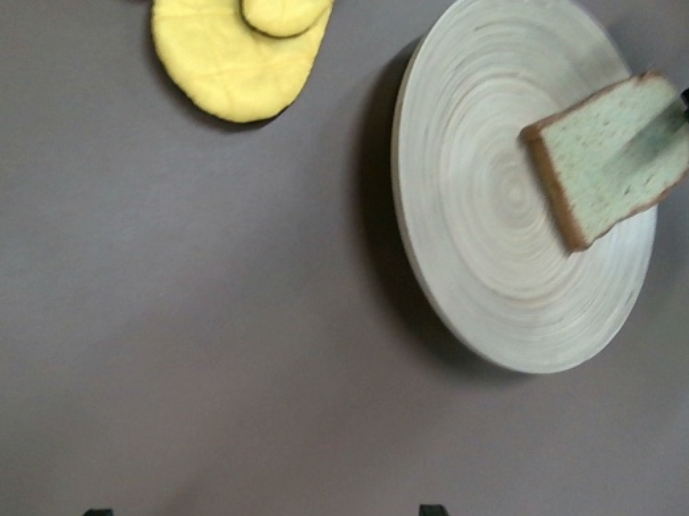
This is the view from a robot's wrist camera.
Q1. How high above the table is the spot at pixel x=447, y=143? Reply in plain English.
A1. It's 2.2 centimeters up.

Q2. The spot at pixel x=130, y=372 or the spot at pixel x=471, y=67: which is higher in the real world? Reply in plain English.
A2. The spot at pixel x=471, y=67 is higher.

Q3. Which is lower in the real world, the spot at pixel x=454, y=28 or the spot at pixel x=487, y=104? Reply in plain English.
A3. The spot at pixel x=487, y=104 is lower.

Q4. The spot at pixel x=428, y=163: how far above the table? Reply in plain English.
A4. Its height is 2.7 centimeters.

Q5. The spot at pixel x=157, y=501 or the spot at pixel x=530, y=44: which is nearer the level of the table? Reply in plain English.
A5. It's the spot at pixel x=157, y=501.

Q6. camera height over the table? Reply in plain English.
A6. It's 30.9 centimeters up.

